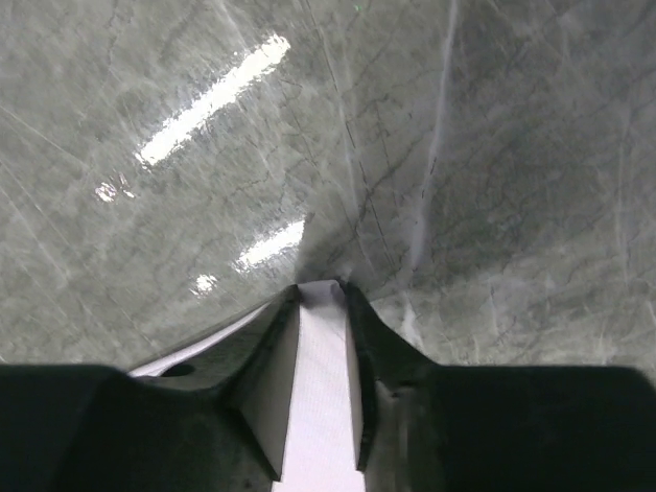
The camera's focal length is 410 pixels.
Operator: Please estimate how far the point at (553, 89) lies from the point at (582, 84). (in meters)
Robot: 0.007
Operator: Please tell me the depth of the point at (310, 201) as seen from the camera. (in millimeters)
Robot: 131
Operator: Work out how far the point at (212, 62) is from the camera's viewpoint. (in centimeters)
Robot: 11.1
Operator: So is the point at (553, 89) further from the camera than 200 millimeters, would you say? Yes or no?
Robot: no
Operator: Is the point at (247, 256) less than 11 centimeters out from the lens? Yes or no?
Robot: no
